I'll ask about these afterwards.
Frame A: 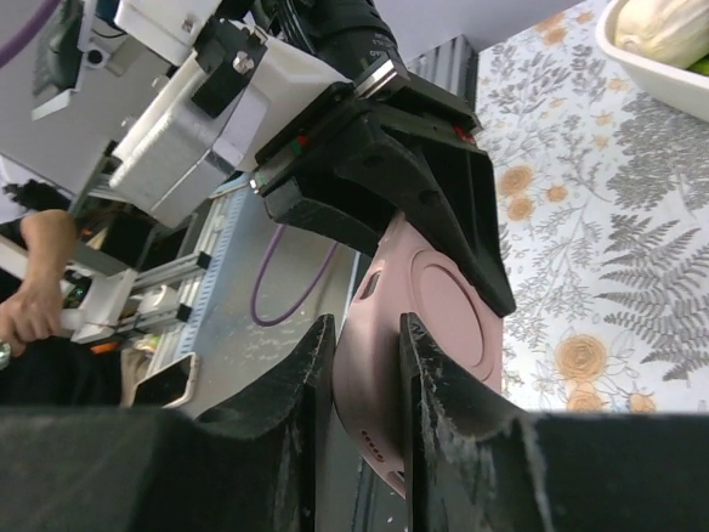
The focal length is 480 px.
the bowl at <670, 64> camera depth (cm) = 38.9
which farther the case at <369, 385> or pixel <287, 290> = pixel <287, 290>
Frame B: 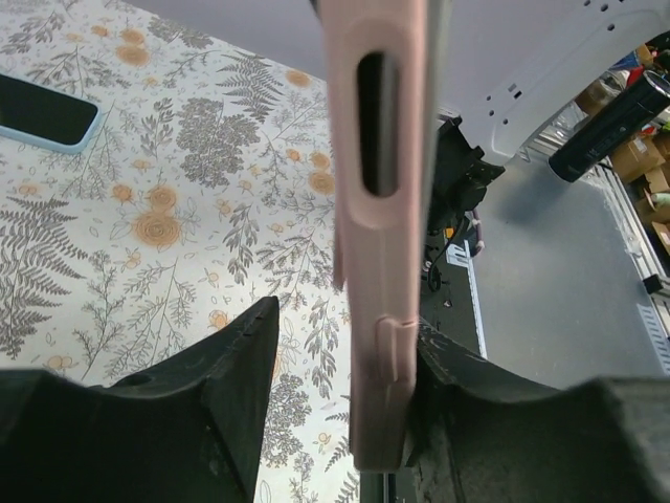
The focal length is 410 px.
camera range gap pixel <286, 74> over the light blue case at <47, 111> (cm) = 21.3
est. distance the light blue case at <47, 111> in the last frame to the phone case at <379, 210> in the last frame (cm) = 50.8
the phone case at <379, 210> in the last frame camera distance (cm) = 6.2
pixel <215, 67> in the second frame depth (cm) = 58.9
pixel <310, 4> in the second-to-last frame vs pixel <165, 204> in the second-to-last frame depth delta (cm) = 5.7
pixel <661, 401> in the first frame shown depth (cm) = 33.0
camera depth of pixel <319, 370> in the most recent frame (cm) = 40.5
